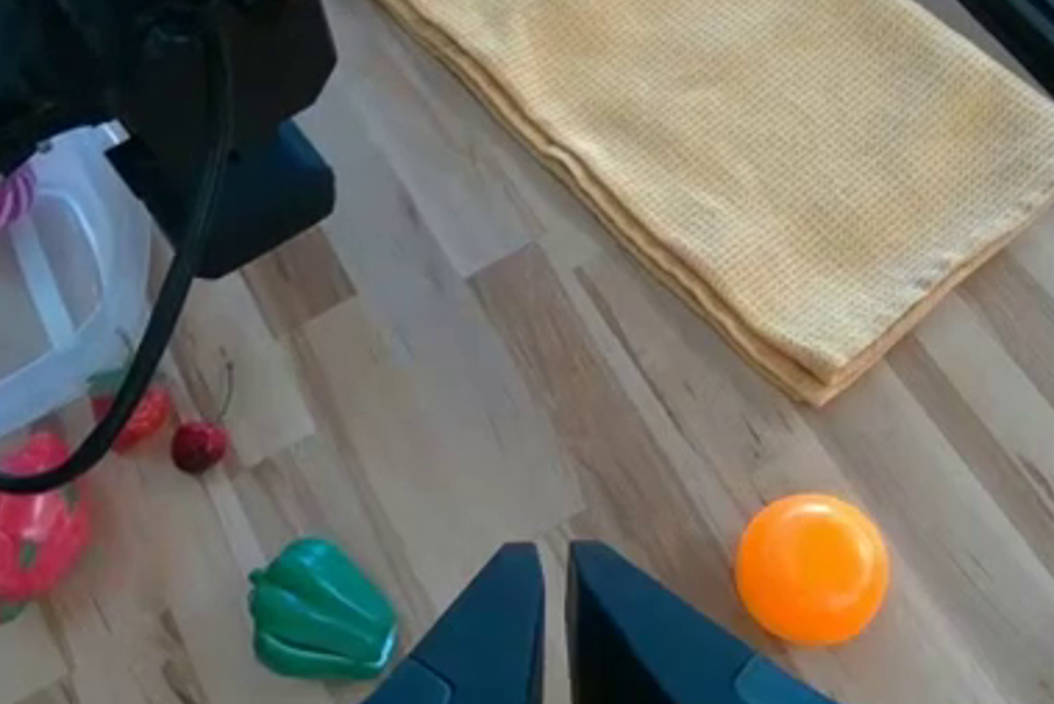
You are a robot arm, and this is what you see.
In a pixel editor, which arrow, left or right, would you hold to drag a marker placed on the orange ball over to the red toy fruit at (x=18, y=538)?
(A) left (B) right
A
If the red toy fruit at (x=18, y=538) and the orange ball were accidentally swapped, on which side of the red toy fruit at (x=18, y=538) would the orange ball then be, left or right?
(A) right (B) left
B
